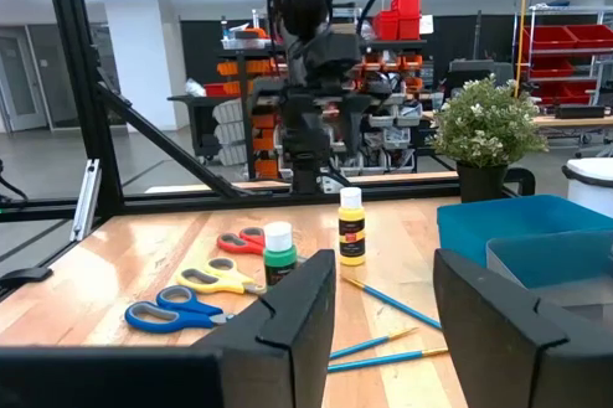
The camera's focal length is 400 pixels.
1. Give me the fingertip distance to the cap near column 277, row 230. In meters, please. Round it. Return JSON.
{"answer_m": 0.29}
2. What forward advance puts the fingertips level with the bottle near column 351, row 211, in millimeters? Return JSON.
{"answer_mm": 370}
